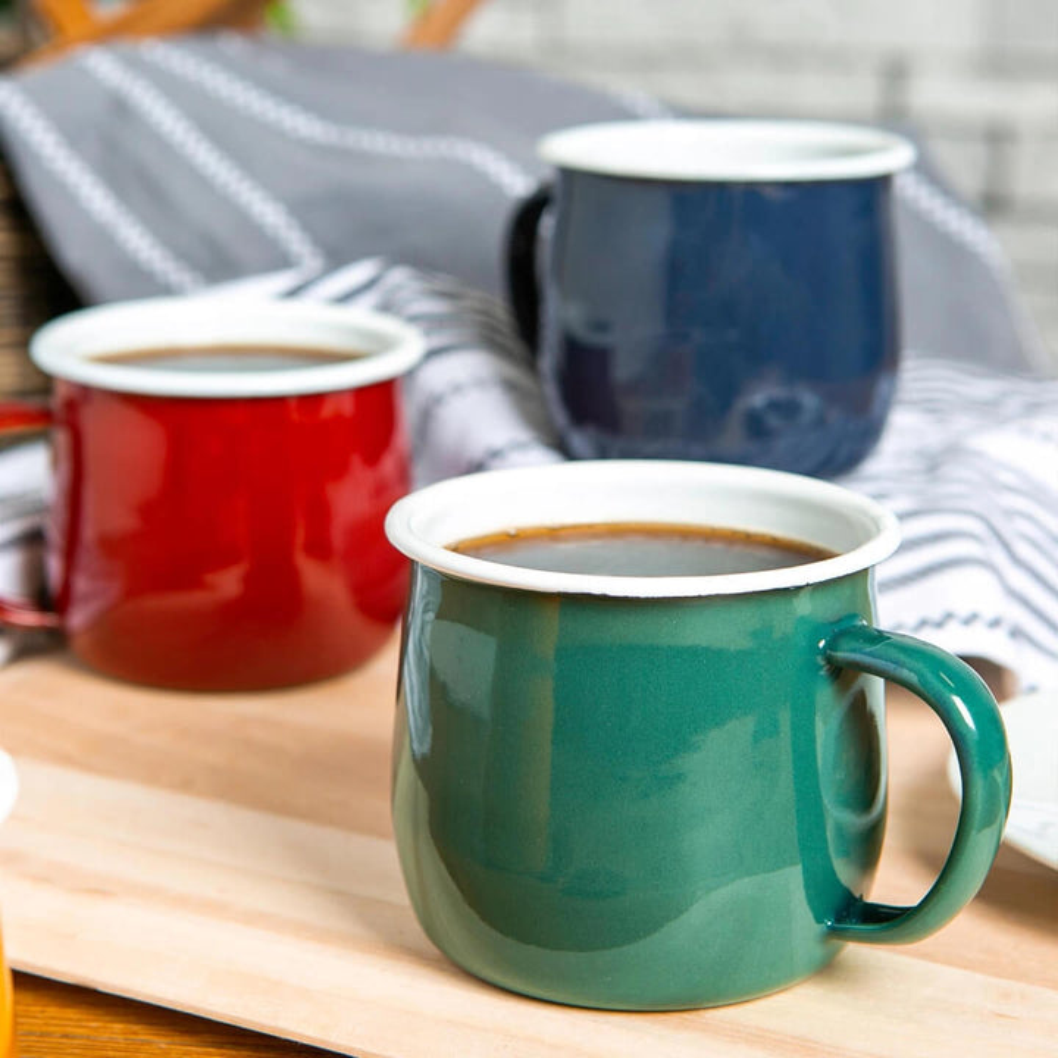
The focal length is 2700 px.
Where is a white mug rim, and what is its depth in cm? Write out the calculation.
Location: (610, 495)
Edge pixels: (390, 517), (897, 526)
Span in pixels = √((897 − 390)² + (526 − 517)²) = 507 px
Physical span ≈ 9.5 cm
Distance from the camera = focal length × physical span / span in pixels = 2700 × 9.5 / 507 = 50.6 cm
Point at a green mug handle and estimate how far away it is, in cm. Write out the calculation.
Location: (974, 770)
Edge pixels: (927, 644), (942, 923)
Span in pixels = √((942 − 927)² + (923 − 644)²) = 279 px
Physical span ≈ 4.7 cm
Distance from the camera = focal length × physical span / span in pixels = 2700 × 4.7 / 279 = 45.5 cm
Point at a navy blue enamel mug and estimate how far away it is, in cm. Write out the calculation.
Location: (714, 291)
Edge pixels: (509, 271), (897, 306)
Span in pixels = √((897 − 509)² + (306 − 271)²) = 390 px
Physical span ≈ 9.1 cm
Distance from the camera = focal length × physical span / span in pixels = 2700 × 9.1 / 390 = 63.0 cm
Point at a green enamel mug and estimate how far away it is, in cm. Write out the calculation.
Location: (664, 742)
Edge pixels: (400, 672), (999, 830)
Span in pixels = √((999 − 400)² + (830 − 672)²) = 619 px
Physical span ≈ 10.6 cm
Distance from the camera = focal length × physical span / span in pixels = 2700 × 10.6 / 619 = 46.2 cm
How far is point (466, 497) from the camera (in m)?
0.504
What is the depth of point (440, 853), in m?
0.476
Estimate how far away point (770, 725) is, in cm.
45.9
